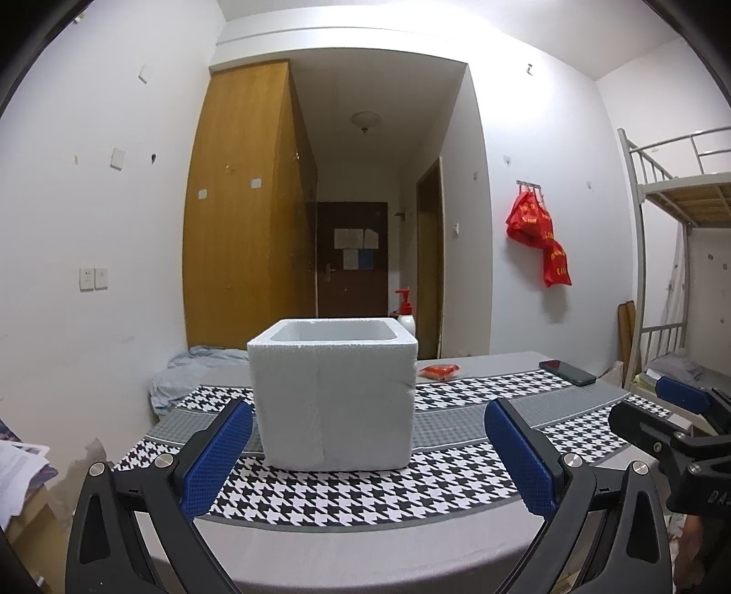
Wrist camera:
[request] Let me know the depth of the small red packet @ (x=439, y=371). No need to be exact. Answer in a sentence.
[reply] The scene depth at the small red packet @ (x=439, y=371) is 604 millimetres.
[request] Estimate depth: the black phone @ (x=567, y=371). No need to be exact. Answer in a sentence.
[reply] From the lens, the black phone @ (x=567, y=371) is about 557 millimetres away.
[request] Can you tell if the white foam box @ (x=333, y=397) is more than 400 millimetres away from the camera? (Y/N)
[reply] N
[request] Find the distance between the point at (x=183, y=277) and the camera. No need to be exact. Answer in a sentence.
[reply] The distance from the camera to the point at (x=183, y=277) is 1462 millimetres.
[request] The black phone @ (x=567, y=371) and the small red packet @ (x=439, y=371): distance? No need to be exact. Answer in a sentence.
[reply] The actual distance between the black phone @ (x=567, y=371) and the small red packet @ (x=439, y=371) is close to 334 millimetres.
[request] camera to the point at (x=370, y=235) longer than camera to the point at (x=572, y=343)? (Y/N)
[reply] Y
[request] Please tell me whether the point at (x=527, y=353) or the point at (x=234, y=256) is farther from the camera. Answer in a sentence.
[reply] Of the point at (x=527, y=353) and the point at (x=234, y=256), the more distant from the viewpoint is the point at (x=234, y=256).
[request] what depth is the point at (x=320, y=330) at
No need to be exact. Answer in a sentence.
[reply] Judging by eye, the point at (x=320, y=330) is 436 millimetres from the camera.
